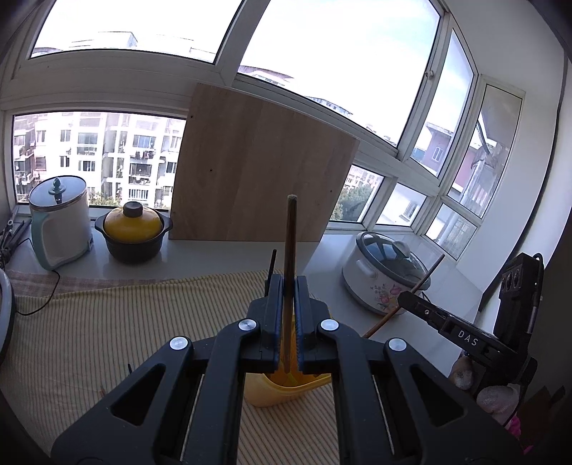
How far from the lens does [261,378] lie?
198mm

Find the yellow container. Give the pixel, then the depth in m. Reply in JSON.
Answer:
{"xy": [286, 391], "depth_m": 0.191}

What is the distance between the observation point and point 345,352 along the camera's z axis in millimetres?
63

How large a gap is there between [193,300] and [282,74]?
0.65m

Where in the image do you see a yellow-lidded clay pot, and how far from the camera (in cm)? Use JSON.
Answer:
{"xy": [132, 233], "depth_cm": 38.5}

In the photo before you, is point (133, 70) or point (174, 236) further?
point (174, 236)

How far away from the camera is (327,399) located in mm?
303

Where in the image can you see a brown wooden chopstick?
[290, 246]

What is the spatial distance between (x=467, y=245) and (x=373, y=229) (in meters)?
0.84

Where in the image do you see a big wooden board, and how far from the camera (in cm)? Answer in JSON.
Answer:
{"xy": [257, 178], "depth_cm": 59.1}

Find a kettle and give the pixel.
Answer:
(60, 222)

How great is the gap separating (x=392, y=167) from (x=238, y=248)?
791mm

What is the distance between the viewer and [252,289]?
49.6 cm

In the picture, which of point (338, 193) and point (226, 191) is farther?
point (338, 193)

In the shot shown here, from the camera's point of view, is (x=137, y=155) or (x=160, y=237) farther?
(x=137, y=155)

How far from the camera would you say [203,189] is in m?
0.53

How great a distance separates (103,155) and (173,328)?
0.48 m

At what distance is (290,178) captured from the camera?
0.64 meters

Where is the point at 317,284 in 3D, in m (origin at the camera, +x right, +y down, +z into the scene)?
(0.090, 0.170, 0.616)

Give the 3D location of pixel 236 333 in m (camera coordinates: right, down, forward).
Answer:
(-0.018, 0.039, 0.072)

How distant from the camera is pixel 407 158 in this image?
3.148 feet

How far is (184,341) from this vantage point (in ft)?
0.21
